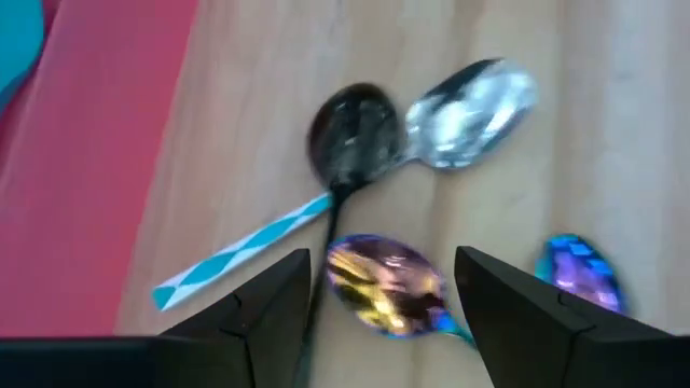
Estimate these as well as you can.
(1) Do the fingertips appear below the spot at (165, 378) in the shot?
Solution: no
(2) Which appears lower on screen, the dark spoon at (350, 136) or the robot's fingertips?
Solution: the robot's fingertips
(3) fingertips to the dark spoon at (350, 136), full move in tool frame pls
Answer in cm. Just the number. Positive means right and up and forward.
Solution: [-0.9, 2.9, 5.1]
